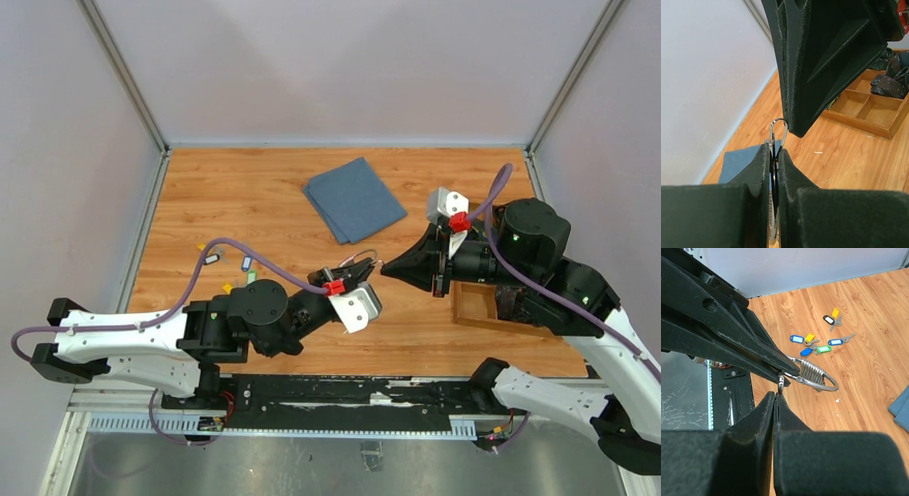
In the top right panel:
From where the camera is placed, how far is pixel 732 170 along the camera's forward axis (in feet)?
2.287

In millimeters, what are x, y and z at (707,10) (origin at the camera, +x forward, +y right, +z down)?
(714, -281, -412)

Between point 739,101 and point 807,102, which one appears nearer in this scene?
point 807,102

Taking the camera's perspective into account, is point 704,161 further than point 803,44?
Yes

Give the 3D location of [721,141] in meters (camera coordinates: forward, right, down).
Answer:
(0.847, -0.272, 0.074)

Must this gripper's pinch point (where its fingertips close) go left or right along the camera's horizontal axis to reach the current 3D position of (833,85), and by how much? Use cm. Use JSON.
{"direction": "right", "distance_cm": 3.9}

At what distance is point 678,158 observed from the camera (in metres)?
0.730

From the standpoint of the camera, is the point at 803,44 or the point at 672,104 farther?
the point at 672,104

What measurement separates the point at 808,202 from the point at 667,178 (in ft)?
2.720

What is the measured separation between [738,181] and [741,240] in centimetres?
4.7

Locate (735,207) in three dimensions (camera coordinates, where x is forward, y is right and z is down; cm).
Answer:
(3.2, -0.8, 1.3)

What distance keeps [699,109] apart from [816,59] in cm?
72.8

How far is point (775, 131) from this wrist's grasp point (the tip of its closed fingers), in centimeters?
58.5

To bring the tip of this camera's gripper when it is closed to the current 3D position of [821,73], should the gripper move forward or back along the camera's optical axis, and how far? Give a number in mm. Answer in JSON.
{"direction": "back", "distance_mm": 27}

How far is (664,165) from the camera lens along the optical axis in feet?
2.292

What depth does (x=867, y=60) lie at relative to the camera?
0.129 meters

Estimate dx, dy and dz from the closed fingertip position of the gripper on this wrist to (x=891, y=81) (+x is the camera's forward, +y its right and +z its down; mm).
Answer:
(353, 266, -123)

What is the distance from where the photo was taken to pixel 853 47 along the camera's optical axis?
130mm

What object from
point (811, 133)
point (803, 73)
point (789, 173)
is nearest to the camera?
point (789, 173)

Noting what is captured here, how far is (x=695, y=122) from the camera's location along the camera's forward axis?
754mm

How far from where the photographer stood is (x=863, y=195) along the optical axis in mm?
33

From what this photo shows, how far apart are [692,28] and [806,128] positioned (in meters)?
0.732

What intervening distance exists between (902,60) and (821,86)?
0.504 meters

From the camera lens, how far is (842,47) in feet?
0.383

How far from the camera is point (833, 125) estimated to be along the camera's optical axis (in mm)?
619

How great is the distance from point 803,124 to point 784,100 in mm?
20

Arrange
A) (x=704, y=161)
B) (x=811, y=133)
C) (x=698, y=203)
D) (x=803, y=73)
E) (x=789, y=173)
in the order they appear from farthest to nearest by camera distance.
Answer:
(x=704, y=161) > (x=811, y=133) > (x=803, y=73) > (x=789, y=173) > (x=698, y=203)
